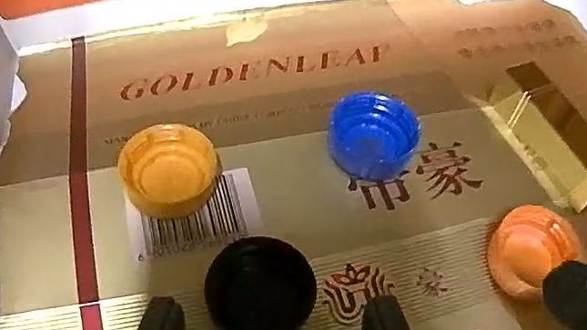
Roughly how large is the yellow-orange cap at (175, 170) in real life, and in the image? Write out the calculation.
Physical span: about 3.1 cm
Opposite edges: (118, 170), (217, 170)
Span in the image = 217 - 118 = 99 px
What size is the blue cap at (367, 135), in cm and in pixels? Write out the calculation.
Physical span: about 3.1 cm
Opposite edges: (327, 129), (418, 144)
Span in the image = sqrt((418 - 327)^2 + (144 - 129)^2) = 92 px
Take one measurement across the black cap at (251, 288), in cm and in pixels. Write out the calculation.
Physical span: about 3.0 cm
Opposite edges: (204, 288), (316, 288)
Span in the image = 316 - 204 = 112 px
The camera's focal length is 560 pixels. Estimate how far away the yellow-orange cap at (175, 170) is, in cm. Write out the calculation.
Depth = focal length * physical span / span in the image = 560 * 3.1 / 99 = 17.5 cm
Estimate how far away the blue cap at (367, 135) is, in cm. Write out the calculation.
Depth = focal length * physical span / span in the image = 560 * 3.1 / 92 = 18.9 cm
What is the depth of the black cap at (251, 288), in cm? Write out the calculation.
Depth = focal length * physical span / span in the image = 560 * 3.0 / 112 = 15.0 cm
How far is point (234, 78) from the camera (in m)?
0.221
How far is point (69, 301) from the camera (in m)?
0.153
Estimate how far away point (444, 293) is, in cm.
16.3
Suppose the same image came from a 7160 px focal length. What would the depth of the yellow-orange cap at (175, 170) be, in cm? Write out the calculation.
Depth = focal length * physical span / span in the image = 7160 * 3.1 / 99 = 224.2 cm
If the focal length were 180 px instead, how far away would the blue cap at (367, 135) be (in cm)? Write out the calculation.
Depth = focal length * physical span / span in the image = 180 * 3.1 / 92 = 6.1 cm
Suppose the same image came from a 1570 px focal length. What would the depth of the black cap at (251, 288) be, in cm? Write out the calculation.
Depth = focal length * physical span / span in the image = 1570 * 3.0 / 112 = 42.1 cm
